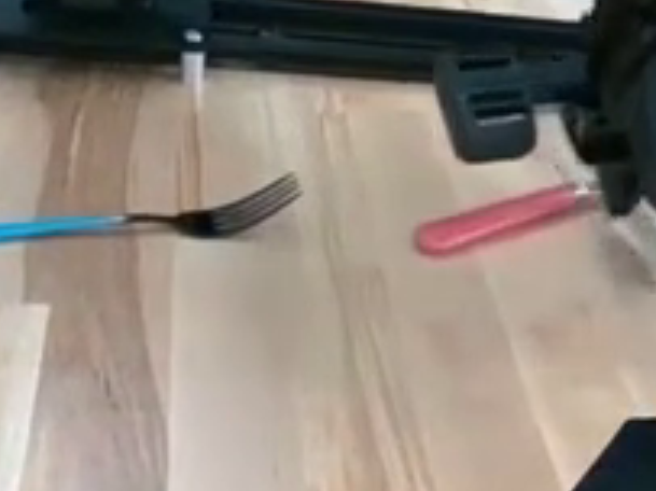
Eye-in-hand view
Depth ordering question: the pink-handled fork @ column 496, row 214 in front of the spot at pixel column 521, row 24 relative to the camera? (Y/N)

Y

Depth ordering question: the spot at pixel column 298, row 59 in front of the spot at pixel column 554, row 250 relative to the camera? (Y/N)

N

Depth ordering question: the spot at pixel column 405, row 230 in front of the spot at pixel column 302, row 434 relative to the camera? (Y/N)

N

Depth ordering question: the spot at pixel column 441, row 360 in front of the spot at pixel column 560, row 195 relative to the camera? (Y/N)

Y

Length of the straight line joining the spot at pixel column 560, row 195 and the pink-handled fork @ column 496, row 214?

Around 1.8 in

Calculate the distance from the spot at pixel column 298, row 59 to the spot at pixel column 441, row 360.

Around 10.6 in

